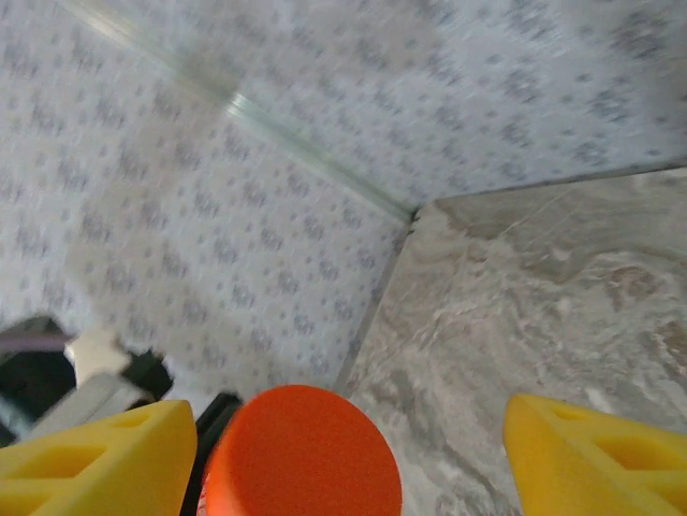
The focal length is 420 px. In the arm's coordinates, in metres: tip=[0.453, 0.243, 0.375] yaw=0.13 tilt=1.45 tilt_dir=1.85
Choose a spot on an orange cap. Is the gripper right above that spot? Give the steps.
Orange cap: at (298, 452)
Where the gripper would land: right of the image
Offset right in the image ≈ -0.030 m
Offset up in the image ≈ 0.007 m
Image right, in the arm's axes = (cos(yaw), sin(yaw)) = (cos(0.13), sin(0.13)) = (0.992, 0.130)
Image up, in the arm's axes = (-sin(yaw), cos(yaw)) = (-0.130, 0.992)
Move = offset right × image right + offset up × image up = -0.030 × (0.992, 0.130) + 0.007 × (-0.130, 0.992) = (-0.031, 0.003) m
New position = tip + move = (0.453, 0.243) + (-0.031, 0.003) = (0.422, 0.246) m
Distance to move = √((-0.031)² + 0.003²) = 0.031 m
Lined up (within 0.02 m)? 0.031 ≥ 0.02, so no
